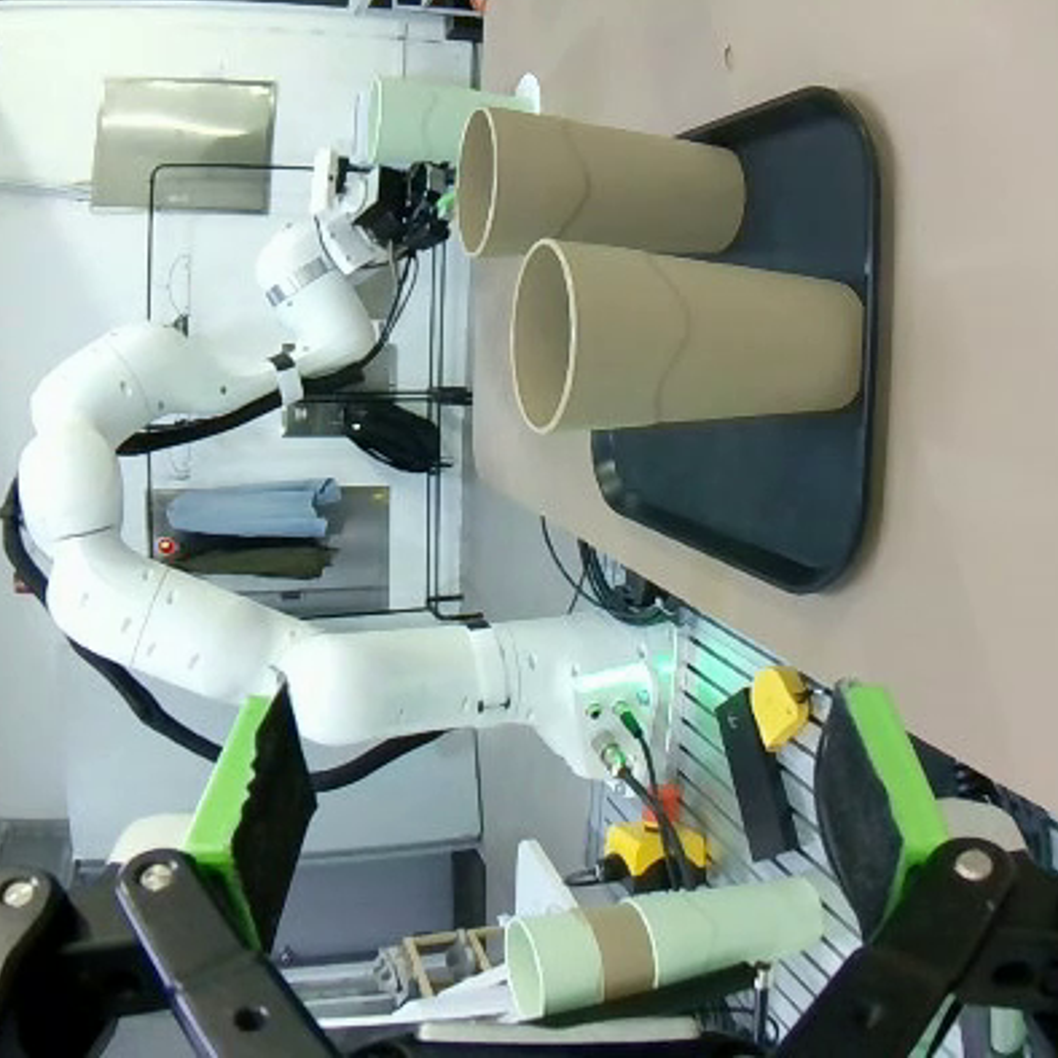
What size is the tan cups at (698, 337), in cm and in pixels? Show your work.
Physical size ~ 17.1 cm
Edges: (508, 337), (863, 337)
Size in pixels = 863 - 508 = 355 px
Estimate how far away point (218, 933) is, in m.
0.079
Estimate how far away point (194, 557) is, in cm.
373.4
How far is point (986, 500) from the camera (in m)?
0.382
